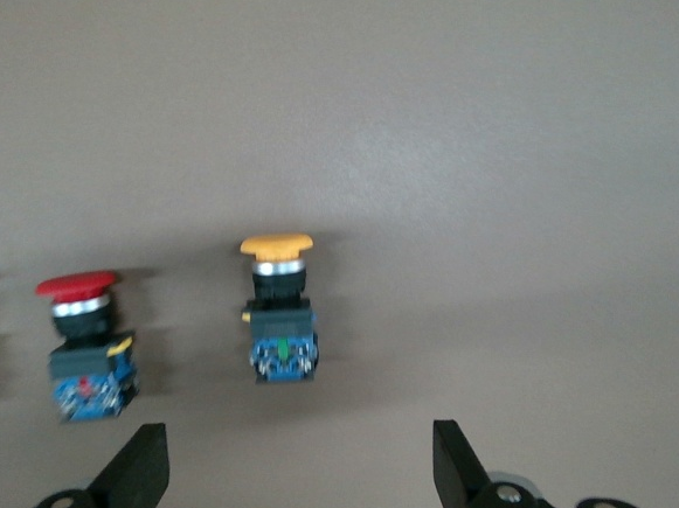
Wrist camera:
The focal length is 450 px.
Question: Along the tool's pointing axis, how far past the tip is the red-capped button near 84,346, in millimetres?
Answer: 89 mm

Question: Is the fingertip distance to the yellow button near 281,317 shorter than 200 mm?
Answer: yes

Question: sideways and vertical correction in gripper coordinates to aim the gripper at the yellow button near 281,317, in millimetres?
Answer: left: 15 mm and up: 22 mm

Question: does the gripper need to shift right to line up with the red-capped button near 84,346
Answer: no

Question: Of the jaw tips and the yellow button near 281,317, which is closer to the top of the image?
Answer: the yellow button near 281,317

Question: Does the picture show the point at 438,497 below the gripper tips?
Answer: yes

